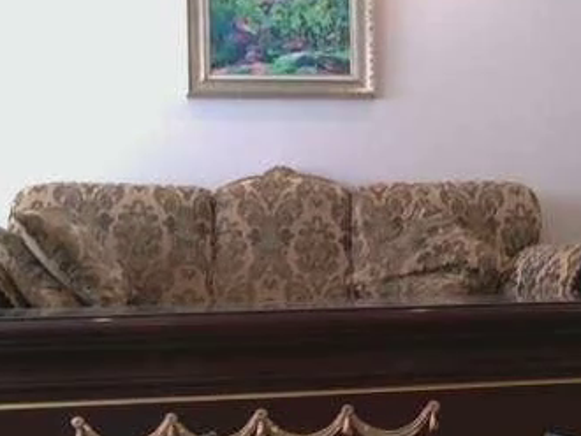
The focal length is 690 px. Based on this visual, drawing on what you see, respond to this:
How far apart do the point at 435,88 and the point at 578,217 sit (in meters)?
0.846

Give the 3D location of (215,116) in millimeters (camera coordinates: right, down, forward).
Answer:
(-307, -418, 2991)

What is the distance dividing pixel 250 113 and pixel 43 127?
85.0 cm

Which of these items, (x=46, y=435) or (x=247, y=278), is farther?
(x=247, y=278)

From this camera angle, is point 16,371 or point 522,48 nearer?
point 16,371

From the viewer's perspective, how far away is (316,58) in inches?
118.94

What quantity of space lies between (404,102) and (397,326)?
2302 mm

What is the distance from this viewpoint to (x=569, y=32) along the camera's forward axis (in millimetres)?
3067

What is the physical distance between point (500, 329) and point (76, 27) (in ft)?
8.605

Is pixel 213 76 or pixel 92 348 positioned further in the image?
pixel 213 76

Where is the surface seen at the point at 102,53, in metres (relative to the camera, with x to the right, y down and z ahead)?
(-0.768, -0.673, 3.006)

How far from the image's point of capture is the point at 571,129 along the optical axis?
3.013 metres

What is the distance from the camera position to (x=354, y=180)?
2972mm

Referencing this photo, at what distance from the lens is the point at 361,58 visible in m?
3.017

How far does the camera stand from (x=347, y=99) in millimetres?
3012

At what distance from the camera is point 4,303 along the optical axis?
6.590 ft

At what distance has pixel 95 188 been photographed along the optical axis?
105.83 inches
